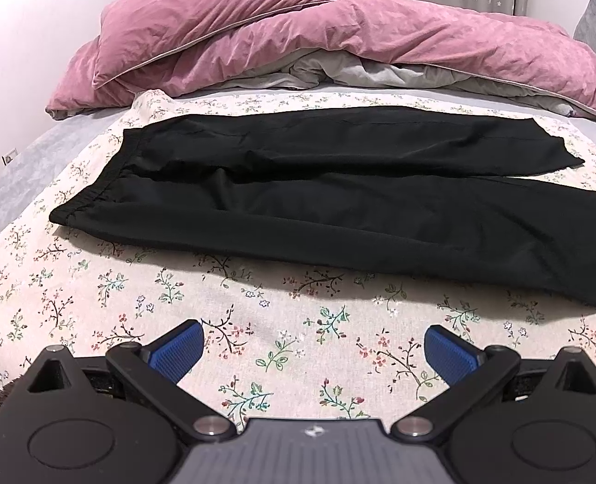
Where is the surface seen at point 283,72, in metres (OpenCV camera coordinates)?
(-0.038, -0.399, 0.740)

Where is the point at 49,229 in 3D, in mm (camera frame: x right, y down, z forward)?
(-369, -19, 412)

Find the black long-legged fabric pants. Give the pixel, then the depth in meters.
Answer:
[348, 189], 0.411 meters

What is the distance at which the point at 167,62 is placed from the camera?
0.73 metres

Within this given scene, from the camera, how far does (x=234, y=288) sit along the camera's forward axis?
12.59 inches

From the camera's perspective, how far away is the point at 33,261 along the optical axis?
36.5 centimetres

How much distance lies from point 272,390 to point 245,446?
20.5cm

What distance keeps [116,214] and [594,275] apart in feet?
1.86

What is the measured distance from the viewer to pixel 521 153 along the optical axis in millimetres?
483

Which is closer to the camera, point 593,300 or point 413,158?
point 593,300

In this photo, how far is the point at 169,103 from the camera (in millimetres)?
688

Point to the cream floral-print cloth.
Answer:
(279,328)

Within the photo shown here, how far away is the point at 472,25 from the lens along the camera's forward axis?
2.140ft

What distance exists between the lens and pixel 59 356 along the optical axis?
0.08 metres

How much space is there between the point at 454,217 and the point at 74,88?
94.9 cm

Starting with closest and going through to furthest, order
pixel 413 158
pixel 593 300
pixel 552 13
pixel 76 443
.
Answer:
pixel 76 443, pixel 593 300, pixel 413 158, pixel 552 13

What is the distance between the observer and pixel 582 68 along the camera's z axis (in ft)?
1.98

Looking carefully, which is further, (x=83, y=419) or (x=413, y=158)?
(x=413, y=158)

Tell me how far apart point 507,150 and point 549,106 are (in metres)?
0.37
